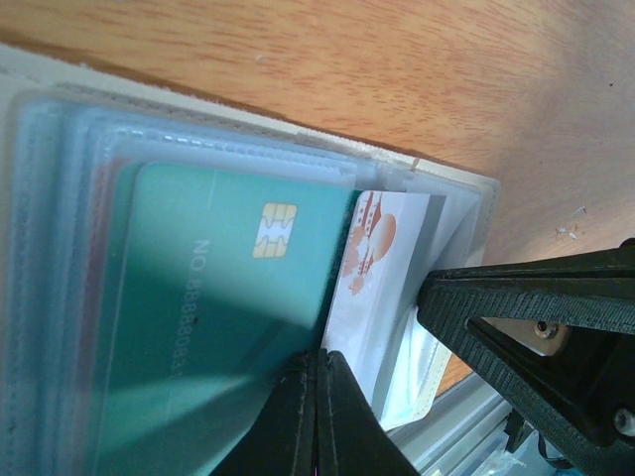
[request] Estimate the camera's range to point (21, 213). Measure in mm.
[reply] About 52 millimeters.
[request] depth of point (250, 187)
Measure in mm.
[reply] 70 millimeters from the camera.
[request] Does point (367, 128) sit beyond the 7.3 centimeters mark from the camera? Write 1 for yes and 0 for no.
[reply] 1
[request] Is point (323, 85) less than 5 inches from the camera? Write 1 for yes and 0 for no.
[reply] 1
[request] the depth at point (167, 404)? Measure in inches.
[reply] 2.9 inches, roughly.
